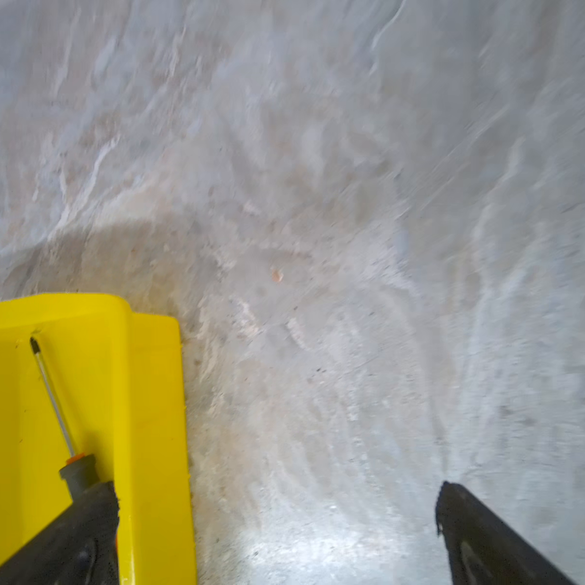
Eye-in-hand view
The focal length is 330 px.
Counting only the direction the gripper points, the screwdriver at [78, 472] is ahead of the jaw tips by 11.8 cm.
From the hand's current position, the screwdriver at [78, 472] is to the left.
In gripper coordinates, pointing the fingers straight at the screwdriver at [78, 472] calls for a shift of 15.6 cm left and 14.0 cm down.
